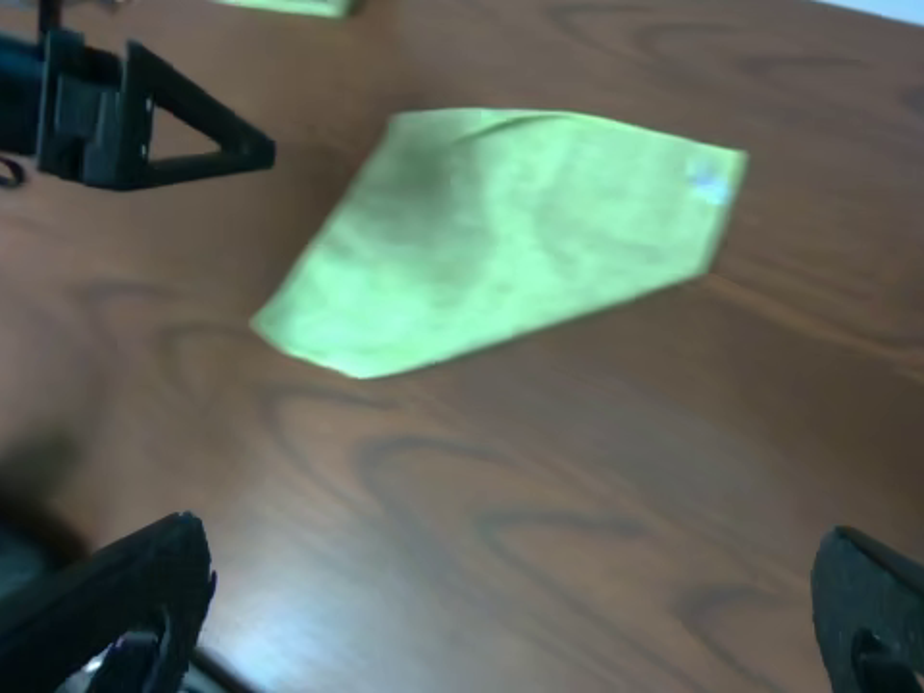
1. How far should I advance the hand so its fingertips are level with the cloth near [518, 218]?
approximately 0.445 meters
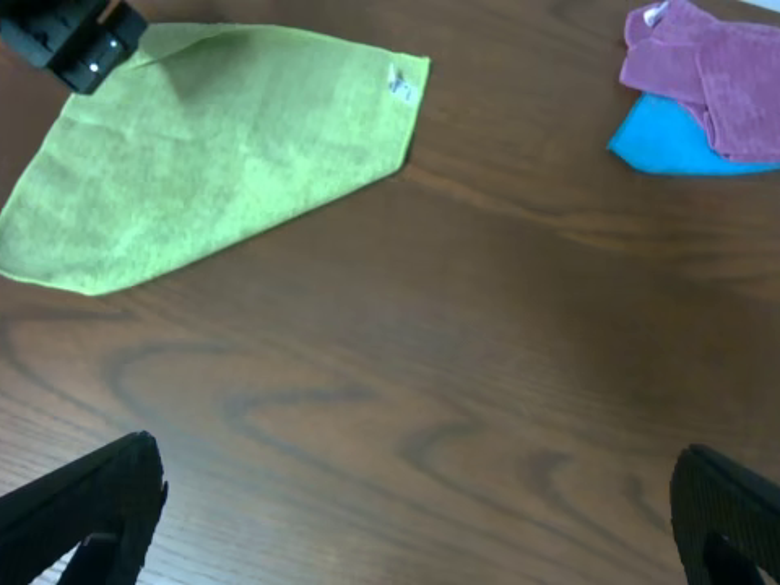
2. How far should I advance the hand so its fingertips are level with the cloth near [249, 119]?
approximately 0.422 meters
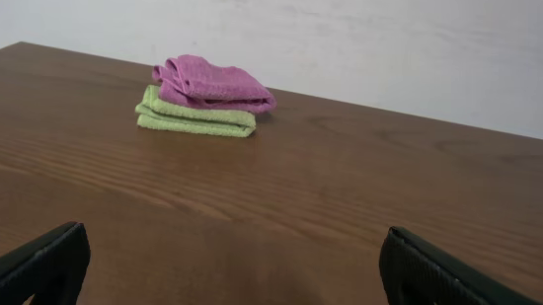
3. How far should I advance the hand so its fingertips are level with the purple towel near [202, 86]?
approximately 0.330 meters
